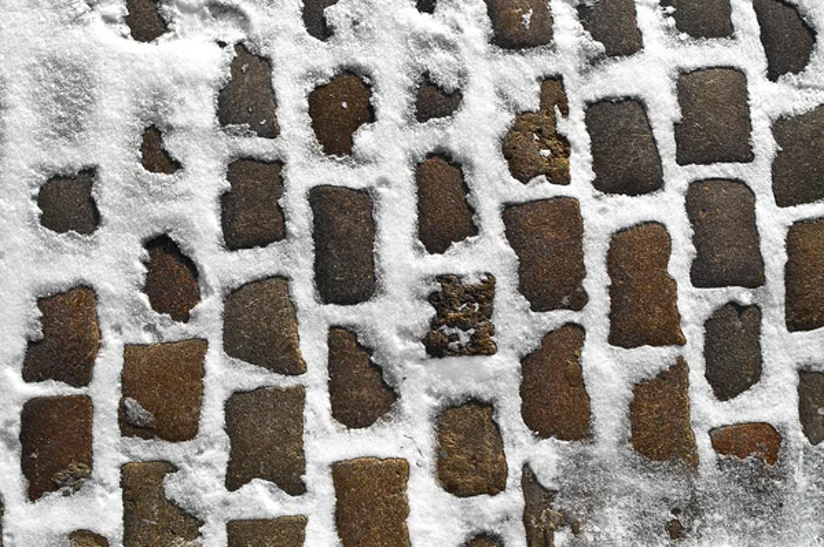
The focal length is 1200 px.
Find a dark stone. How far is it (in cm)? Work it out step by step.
Location: (342, 245)
Endpoints: (338, 187), (348, 304)
Apparent size = sqrt((348 - 338)**2 + (304 - 187)**2) = 117 px
Actual size ~ 14.7 cm
Depth = focal length * actual size / apparent size = 1200 * 14.7 / 117 = 150.8 cm
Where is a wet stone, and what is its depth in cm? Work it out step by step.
Location: (643, 289)
Endpoints: (637, 226), (647, 344)
Apparent size = sqrt((647 - 637)**2 + (344 - 226)**2) = 118 px
Actual size ~ 14.8 cm
Depth = focal length * actual size / apparent size = 1200 * 14.8 / 118 = 150.5 cm
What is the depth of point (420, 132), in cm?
151.5
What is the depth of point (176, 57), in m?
1.507
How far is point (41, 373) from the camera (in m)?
1.484
